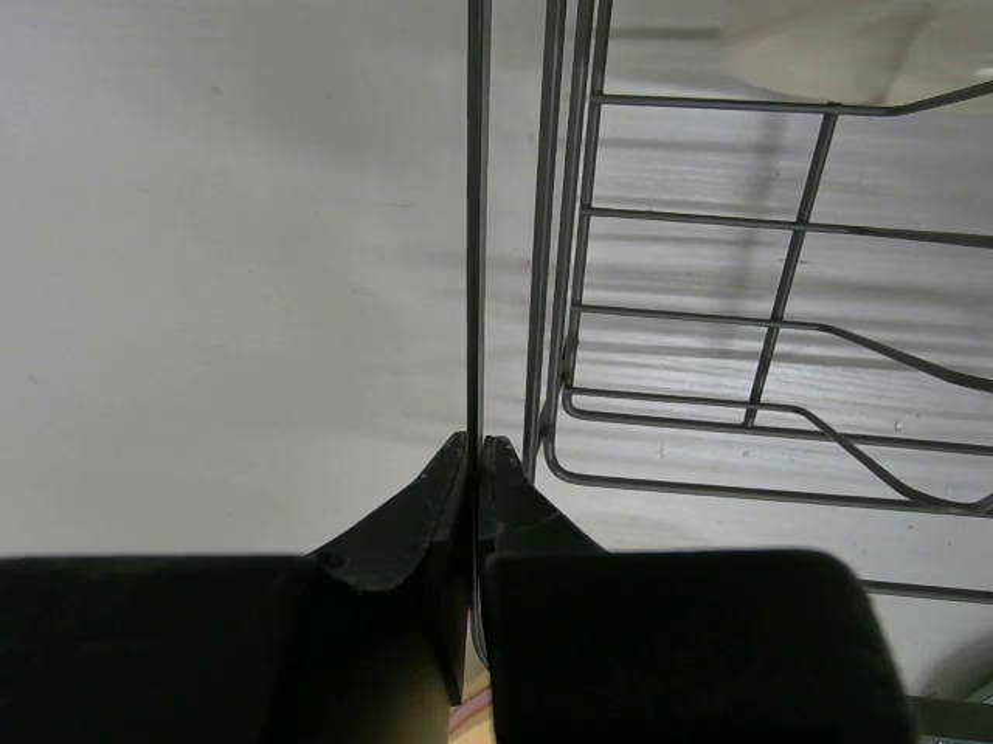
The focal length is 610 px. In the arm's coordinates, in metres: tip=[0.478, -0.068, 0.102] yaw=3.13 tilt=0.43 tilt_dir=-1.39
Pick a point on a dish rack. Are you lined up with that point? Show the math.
Dish rack: pixel (698, 310)
Spot straight below the gripper: (504, 324)
Gap right in the image ≈ 0.069 m
Gap up in the image ≈ 0.008 m
Image right, in the arm's axes = (cos(yaw), sin(yaw)) = (cos(3.13), sin(3.13)) = (-1.000, 0.012)
Image up, in the arm's axes = (-sin(yaw), cos(yaw)) = (-0.012, -1.000)
Move = gap right × image right + gap up × image up = 0.069 × (-1.000, 0.012) + 0.008 × (-0.012, -1.000) = (-0.069, -0.007) m
New position = tip + move = (0.478, -0.068) + (-0.069, -0.007) = (0.409, -0.075) m
Length of the move = √((-0.069)² + (-0.007)²) = 0.069 m
Lined up (within 0.02 m)? 0.069 ≥ 0.02, so no
